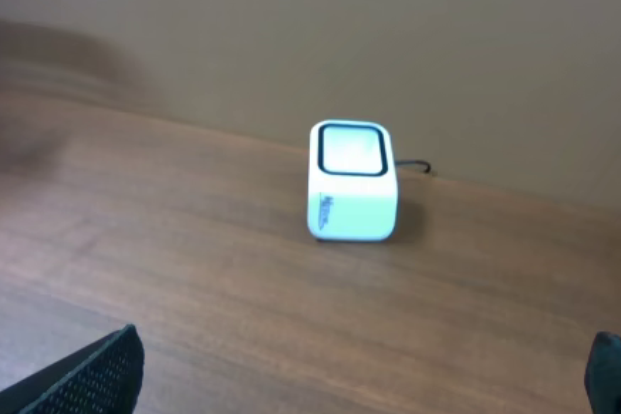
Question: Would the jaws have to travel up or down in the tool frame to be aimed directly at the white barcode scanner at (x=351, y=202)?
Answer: You'd move down.

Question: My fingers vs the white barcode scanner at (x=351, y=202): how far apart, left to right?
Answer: Best guess: 1.5 cm to the left.

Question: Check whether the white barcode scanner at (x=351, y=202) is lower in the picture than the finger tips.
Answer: No.

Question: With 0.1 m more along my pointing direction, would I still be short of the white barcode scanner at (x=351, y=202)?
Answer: Yes

